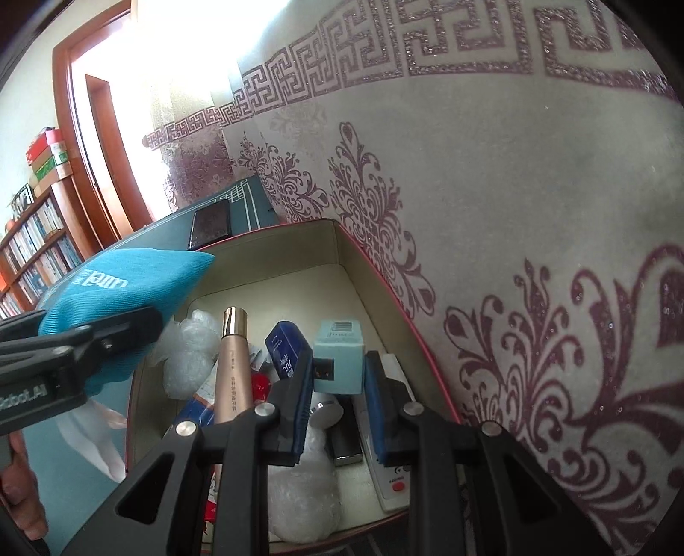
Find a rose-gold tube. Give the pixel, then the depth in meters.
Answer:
(233,359), 0.155 meters

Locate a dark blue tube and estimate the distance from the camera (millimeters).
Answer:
(284, 347), 173 millimeters

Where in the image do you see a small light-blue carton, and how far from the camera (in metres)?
(340,359), 0.114 metres

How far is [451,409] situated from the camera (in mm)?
107

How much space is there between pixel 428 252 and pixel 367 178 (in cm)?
6.1

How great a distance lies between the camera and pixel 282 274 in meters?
0.281

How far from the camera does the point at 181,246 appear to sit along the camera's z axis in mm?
388

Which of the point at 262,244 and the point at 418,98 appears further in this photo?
the point at 262,244

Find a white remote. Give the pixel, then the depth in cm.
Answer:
[393, 479], 11.8 cm

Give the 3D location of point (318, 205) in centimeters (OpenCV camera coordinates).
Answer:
(-1.9, -8.7, 25.0)

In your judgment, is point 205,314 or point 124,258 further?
point 205,314

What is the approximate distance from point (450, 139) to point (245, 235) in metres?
0.217

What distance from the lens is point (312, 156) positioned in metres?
0.198

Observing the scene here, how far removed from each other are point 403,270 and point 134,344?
143mm

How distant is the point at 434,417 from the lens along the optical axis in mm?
72

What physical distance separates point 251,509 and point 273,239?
0.241m

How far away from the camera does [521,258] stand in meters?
0.061

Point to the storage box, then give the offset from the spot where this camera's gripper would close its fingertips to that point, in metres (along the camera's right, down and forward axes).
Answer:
(334, 240), offset (-0.004, -0.090, 0.131)

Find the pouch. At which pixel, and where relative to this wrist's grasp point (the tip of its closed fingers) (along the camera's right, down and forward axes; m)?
(128,282), offset (-0.116, -0.043, -0.017)

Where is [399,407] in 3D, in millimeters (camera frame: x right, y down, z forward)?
(20, 37, 80)

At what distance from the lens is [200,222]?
0.420m

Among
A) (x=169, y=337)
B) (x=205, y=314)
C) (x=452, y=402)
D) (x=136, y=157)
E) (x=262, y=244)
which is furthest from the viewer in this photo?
(x=136, y=157)

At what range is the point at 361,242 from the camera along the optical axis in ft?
0.660
